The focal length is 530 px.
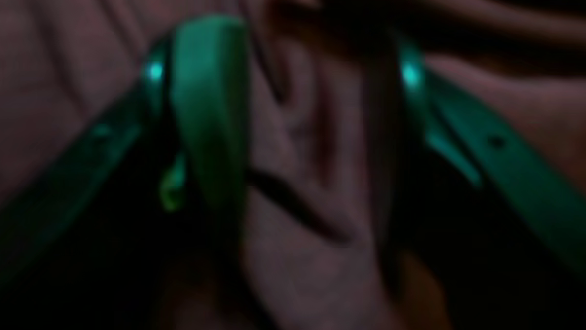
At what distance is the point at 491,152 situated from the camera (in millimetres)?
76

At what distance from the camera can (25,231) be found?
0.065 m

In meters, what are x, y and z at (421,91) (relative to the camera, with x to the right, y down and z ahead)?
(0.021, -0.012, 0.086)

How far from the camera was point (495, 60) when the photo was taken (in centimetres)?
11.9

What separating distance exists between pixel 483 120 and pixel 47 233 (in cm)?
6.3

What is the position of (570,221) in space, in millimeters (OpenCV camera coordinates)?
(33, 7, 64)

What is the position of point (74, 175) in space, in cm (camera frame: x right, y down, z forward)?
(-3.0, 0.1, 7.5)

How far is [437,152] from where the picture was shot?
0.267 feet

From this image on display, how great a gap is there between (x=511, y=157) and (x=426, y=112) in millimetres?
15

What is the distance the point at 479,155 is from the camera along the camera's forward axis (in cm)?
7.5

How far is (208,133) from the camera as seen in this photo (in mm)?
89

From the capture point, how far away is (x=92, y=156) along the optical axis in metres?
0.079

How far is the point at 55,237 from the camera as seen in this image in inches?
2.54

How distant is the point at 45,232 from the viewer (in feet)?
0.214
